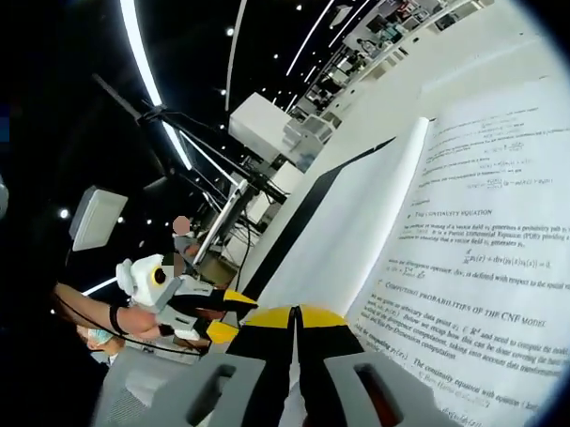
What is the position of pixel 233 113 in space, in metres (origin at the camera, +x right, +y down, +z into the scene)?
(-1.249, -2.415, 4.214)

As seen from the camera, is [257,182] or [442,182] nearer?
[442,182]

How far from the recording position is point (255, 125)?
421.3 cm

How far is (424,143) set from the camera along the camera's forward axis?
12.7cm

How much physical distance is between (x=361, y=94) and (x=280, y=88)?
365.4cm

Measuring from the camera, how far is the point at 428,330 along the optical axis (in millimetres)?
52

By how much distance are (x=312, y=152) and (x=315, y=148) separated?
20.7 cm

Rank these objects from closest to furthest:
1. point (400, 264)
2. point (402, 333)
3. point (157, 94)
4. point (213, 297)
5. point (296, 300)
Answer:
point (402, 333) < point (400, 264) < point (296, 300) < point (213, 297) < point (157, 94)

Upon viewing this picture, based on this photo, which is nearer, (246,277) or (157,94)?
(246,277)

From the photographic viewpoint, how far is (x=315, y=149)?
366.6cm

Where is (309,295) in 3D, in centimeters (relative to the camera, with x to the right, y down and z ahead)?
(2.0, 6.7, 15.2)

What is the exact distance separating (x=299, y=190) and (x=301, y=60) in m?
5.747

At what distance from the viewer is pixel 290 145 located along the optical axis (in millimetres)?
4218

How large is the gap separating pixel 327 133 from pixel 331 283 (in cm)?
325.5

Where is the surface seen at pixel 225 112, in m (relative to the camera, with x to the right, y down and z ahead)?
(-1.445, -2.467, 4.217)

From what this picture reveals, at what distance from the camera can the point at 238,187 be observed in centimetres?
51.0

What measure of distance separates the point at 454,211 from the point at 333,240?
0.390ft

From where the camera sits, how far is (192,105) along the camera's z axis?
3.108 metres

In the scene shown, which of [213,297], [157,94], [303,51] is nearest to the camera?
[213,297]

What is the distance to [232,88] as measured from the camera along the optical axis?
366.3 centimetres

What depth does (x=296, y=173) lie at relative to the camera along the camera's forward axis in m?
2.055

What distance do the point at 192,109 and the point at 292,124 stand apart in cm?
200.8

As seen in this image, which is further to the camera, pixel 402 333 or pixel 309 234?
pixel 309 234
